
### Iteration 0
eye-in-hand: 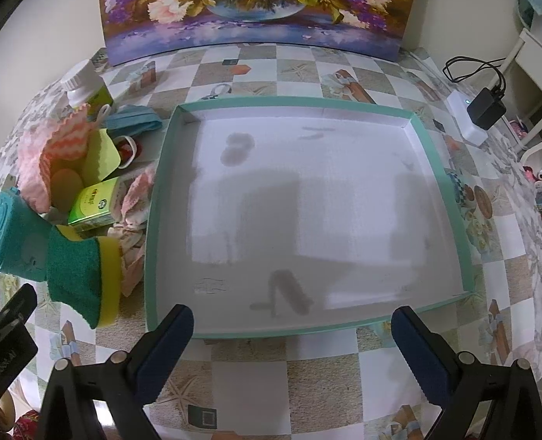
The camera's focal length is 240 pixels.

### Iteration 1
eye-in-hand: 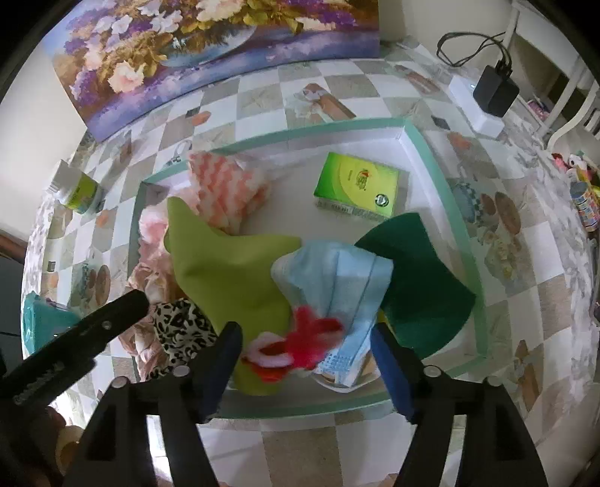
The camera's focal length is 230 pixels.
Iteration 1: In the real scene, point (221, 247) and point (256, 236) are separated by 41mm, point to point.
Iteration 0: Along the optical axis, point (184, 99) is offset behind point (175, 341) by 193mm.
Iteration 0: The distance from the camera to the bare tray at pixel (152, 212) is 182mm.
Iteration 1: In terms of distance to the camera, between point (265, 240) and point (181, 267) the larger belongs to point (265, 240).
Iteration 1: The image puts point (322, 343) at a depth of 123mm.
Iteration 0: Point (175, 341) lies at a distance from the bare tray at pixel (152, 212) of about 127mm.
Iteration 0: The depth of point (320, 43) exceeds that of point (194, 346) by 181mm.
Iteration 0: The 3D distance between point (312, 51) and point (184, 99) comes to 236mm.
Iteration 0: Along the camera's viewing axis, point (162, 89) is 290mm out.
